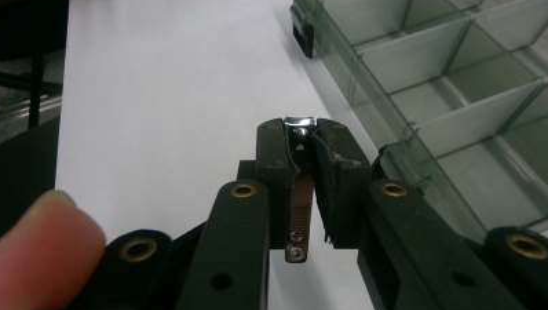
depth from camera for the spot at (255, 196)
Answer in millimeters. 73 mm
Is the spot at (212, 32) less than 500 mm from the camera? yes
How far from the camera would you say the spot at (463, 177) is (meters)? 0.149 m
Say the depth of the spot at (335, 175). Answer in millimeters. 80 mm
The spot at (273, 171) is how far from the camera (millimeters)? 79 mm
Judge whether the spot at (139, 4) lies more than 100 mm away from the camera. yes
